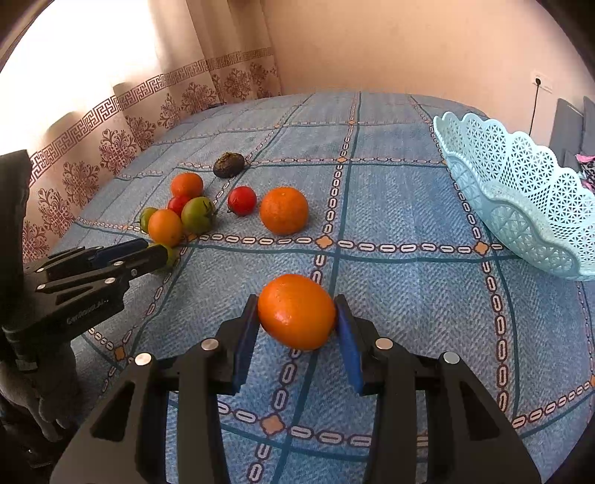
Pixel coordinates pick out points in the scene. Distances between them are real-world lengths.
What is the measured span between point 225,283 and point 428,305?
140 millimetres

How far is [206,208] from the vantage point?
0.192 metres

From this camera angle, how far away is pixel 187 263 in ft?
0.602

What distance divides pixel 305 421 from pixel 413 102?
544 millimetres

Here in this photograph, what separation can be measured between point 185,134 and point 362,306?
523mm

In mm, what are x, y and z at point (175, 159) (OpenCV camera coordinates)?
(-213, -152, 348)

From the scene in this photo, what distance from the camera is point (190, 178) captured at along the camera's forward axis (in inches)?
9.20

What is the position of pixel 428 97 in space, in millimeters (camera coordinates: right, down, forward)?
(333, -364, 407)

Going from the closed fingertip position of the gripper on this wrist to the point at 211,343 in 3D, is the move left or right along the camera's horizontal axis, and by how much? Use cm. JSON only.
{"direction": "left", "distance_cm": 3.2}

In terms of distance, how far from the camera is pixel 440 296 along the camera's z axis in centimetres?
12.1

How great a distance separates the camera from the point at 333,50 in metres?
0.828

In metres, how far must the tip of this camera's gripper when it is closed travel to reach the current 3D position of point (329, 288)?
0.028

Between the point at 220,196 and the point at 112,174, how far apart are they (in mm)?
439

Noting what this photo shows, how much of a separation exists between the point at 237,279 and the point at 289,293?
0.070 metres

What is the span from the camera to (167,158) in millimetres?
363

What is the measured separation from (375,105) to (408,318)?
16.66 inches

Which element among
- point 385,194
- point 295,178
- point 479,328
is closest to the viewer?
point 479,328

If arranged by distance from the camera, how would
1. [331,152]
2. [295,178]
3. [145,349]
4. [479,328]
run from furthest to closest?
1. [331,152]
2. [295,178]
3. [145,349]
4. [479,328]

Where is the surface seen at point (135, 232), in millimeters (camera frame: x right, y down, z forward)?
(-192, -15, 227)

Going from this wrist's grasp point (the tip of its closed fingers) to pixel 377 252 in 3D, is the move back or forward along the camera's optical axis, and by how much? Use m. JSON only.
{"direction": "forward", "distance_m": 0.028}

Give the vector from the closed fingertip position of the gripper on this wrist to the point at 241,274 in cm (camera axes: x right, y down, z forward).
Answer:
(-4.1, -1.4, 3.7)

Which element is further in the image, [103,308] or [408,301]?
[408,301]

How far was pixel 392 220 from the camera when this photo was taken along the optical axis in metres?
0.174

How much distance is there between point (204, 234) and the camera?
0.204m

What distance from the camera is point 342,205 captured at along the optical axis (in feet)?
0.643

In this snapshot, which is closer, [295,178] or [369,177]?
[369,177]

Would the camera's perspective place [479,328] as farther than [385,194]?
No
